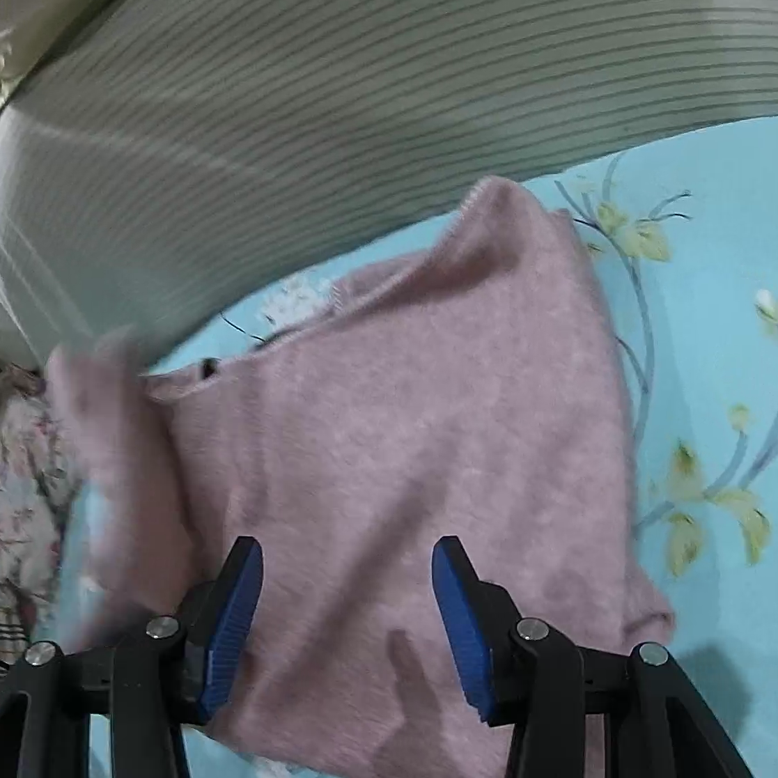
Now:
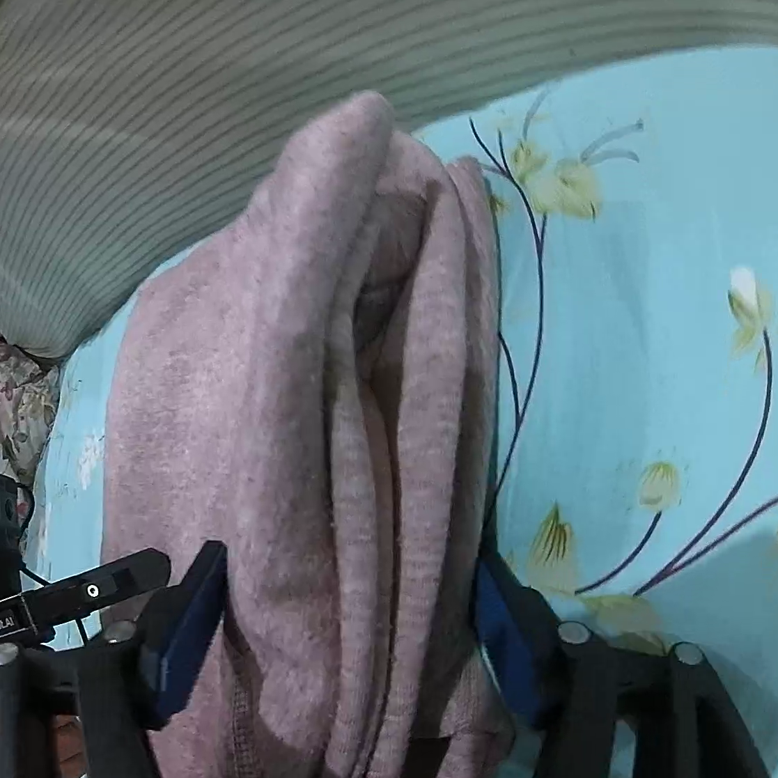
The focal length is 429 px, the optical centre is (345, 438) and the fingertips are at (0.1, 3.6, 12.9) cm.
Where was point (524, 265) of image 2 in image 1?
[625, 293]
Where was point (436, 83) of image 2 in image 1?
[528, 149]
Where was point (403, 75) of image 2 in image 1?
[503, 140]
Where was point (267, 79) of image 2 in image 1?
[386, 131]
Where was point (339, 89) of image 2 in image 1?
[449, 147]
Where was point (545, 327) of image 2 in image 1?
[653, 333]
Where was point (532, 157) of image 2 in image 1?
[615, 215]
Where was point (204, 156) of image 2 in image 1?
[317, 193]
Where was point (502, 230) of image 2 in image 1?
[599, 267]
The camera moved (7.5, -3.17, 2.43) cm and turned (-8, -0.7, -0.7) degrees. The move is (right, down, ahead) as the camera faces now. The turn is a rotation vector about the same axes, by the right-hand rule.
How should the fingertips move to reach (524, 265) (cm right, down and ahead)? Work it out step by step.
Same point in image 1: (625, 293)
Lens distortion: too large to triangulate
Depth by eye: about 12.1 cm
Right of the camera: about 5.7 cm
Down from the camera: about -5.6 cm
Offset = (right, down, depth) - fingertips = (5.7, -5.6, 12.1) - (0.1, 3.6, 12.9) = (5.6, -9.2, -0.8) cm
Between the fingers? no
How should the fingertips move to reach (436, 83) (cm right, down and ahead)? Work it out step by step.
Same point in image 1: (528, 149)
Lens distortion: too large to triangulate
Depth by eye: about 15.2 cm
Right of the camera: about 4.5 cm
Down from the camera: about -17.4 cm
Offset = (right, down, depth) - fingertips = (4.5, -17.4, 15.2) - (0.1, 3.6, 12.9) = (4.4, -21.0, 2.3) cm
Between the fingers? no
